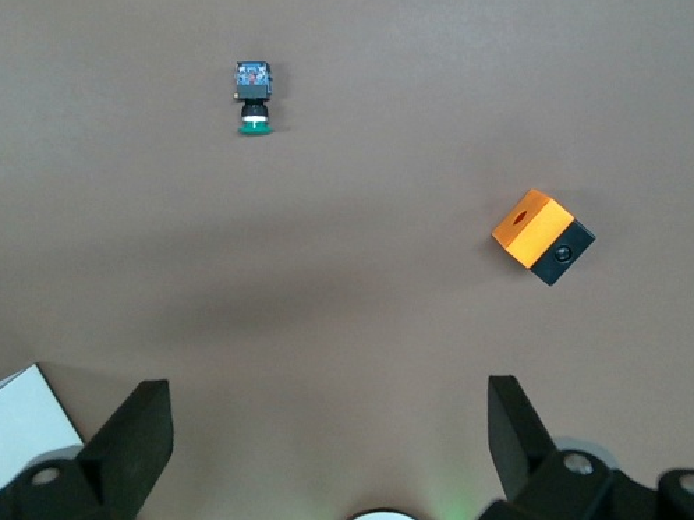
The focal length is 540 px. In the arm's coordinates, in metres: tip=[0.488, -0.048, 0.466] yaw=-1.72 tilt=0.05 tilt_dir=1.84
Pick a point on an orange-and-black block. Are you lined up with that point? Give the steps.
Orange-and-black block: pixel (540, 233)
Where the gripper would land: (371, 186)
Error right in the picture ~ 0.176 m
Error up in the picture ~ -0.039 m
Picture right, in the arm's axes = (cos(yaw), sin(yaw)) = (cos(-1.72), sin(-1.72)) = (-0.149, -0.989)
Picture up, in the arm's axes = (-sin(yaw), cos(yaw)) = (0.989, -0.149)
Move = error right * picture right + error up * picture up = 0.176 * (-0.149, -0.989) + (-0.039) * (0.989, -0.149) = (-0.065, -0.168) m
Goal = tip + move = (0.488, -0.048) + (-0.065, -0.168) = (0.423, -0.216) m
Distance to move = sqrt((-0.065)**2 + (-0.168)**2) = 0.180 m
Lined up (within 0.02 m)? 0.180 >= 0.02, so no
